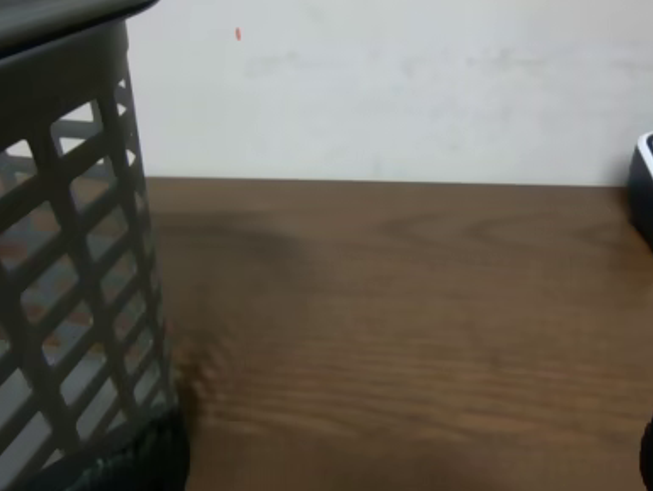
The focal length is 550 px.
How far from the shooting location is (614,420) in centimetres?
35.3

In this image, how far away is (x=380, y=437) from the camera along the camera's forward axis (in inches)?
14.45

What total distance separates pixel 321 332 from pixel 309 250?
11.6 cm

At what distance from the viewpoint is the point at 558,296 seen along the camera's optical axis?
46.2 cm

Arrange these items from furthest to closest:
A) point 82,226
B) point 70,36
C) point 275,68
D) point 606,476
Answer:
point 275,68, point 606,476, point 82,226, point 70,36

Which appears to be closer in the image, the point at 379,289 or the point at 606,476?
the point at 606,476

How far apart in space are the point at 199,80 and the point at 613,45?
1.461 feet

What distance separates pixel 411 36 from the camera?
560 mm

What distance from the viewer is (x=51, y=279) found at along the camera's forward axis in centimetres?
22.8

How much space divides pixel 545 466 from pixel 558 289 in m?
0.182

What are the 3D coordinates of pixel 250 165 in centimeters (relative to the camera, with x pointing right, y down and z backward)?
(-8.9, -9.6, -68.5)

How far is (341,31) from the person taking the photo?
0.572m

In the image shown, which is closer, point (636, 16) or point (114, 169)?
point (114, 169)

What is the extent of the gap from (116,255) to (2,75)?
0.317ft

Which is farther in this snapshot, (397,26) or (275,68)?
(275,68)

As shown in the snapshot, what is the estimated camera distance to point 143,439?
8.8cm

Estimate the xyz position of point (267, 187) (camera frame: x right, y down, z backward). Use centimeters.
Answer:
(-6.7, -6.8, -66.4)

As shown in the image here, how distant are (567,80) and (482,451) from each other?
40.3 centimetres

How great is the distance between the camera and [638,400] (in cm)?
36.5

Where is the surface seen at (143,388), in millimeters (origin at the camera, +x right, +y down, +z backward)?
(-95, 75, -308)

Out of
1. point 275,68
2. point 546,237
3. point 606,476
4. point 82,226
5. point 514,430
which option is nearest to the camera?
point 82,226

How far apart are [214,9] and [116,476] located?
579 mm

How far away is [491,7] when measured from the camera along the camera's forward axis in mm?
528
